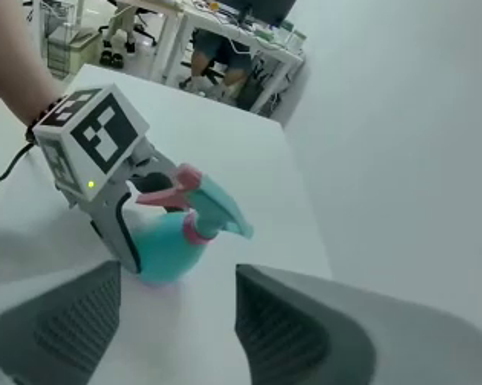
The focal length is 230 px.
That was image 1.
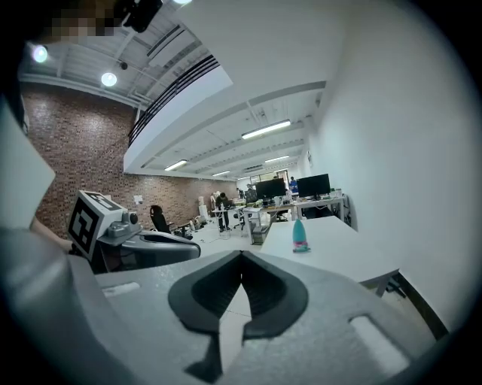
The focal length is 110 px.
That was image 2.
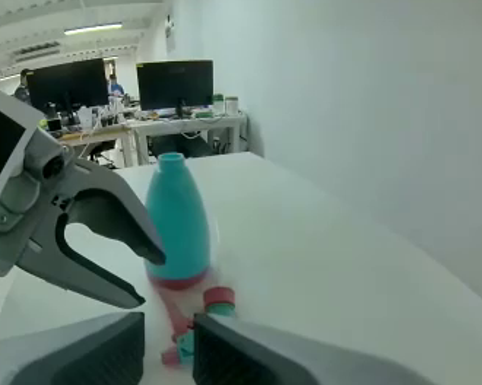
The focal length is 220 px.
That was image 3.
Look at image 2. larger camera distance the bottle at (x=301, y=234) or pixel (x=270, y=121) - pixel (x=270, y=121)
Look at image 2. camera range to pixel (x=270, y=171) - 4.46 metres
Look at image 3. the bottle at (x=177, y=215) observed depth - 0.20 metres
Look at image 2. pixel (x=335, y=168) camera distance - 1.84 metres
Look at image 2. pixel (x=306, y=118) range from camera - 2.44 metres
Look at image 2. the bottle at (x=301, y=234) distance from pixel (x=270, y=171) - 4.11 metres
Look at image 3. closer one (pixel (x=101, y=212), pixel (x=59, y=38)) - pixel (x=101, y=212)
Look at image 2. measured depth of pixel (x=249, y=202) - 2.64 metres
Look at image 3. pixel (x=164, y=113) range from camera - 1.64 metres
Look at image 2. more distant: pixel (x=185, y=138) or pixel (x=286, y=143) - pixel (x=286, y=143)
